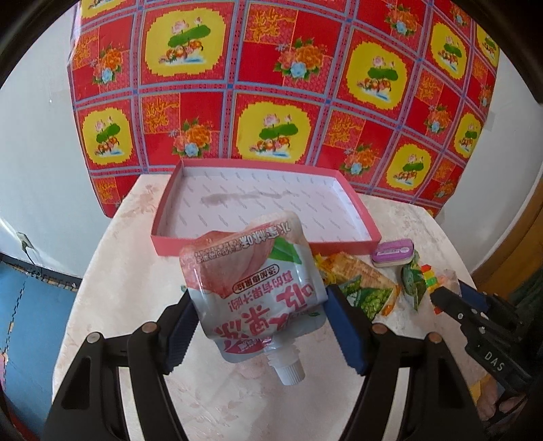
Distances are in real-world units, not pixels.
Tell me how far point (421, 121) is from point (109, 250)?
0.555m

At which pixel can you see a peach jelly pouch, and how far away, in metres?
(253, 288), 0.094 metres

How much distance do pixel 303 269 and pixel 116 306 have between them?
0.632ft

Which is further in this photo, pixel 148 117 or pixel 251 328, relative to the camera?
pixel 148 117

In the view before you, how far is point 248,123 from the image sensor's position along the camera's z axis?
29.6 centimetres

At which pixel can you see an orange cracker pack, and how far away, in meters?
(360,275), 0.204 meters

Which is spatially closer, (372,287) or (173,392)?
(173,392)

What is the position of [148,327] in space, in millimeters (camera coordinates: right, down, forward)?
(-47, 40, 69)

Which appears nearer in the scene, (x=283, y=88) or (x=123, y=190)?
(x=283, y=88)

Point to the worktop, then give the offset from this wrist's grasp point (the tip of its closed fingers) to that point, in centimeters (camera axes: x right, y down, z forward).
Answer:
[122, 278], offset (-15.5, 1.9, 5.6)

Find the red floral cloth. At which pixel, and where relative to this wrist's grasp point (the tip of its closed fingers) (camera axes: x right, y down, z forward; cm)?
[278,84], offset (2.3, -24.8, 12.2)

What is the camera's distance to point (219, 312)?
9.1cm

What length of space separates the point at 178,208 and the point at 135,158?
154mm

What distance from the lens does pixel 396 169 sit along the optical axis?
0.358 meters

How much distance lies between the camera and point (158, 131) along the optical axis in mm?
283

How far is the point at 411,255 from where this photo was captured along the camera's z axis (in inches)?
8.20

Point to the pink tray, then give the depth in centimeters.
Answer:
[271, 205], 31.1 centimeters

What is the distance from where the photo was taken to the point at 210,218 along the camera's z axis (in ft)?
0.894

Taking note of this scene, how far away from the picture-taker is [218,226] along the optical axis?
0.868 ft

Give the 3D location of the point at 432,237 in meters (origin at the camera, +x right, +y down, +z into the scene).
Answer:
(0.350, 0.015, 0.326)

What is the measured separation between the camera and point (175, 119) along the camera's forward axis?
273 mm

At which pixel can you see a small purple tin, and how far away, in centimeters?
[392, 253], 23.0 centimeters

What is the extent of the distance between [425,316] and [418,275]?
63mm
